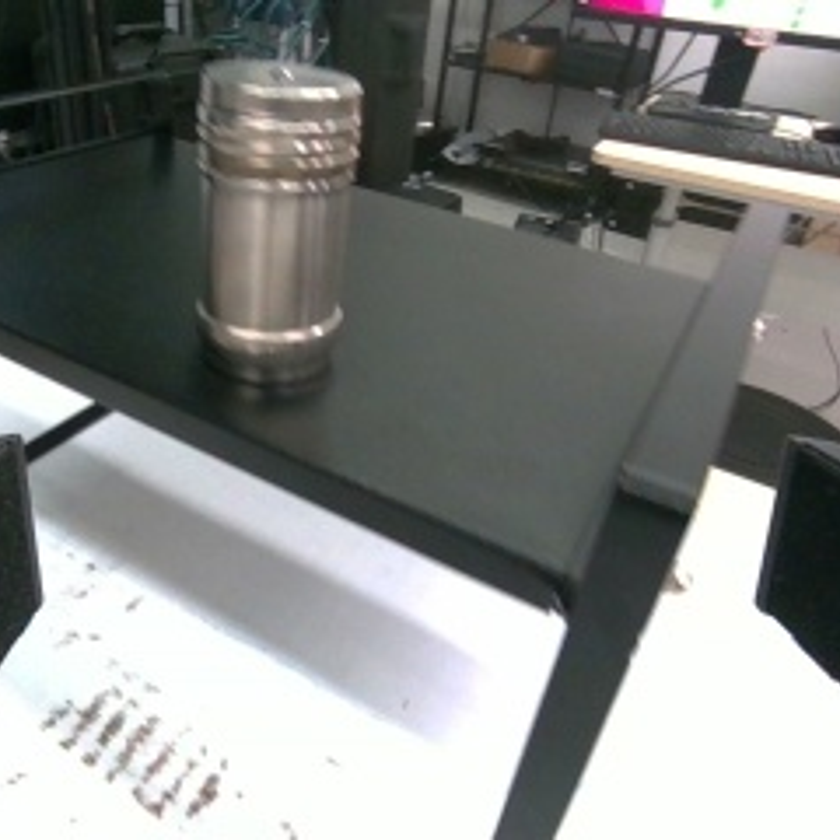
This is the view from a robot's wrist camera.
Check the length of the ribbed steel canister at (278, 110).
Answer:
approximately 8.2 centimeters
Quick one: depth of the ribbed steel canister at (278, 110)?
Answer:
approximately 17.7 centimeters
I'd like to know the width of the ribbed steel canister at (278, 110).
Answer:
approximately 3.7 centimeters
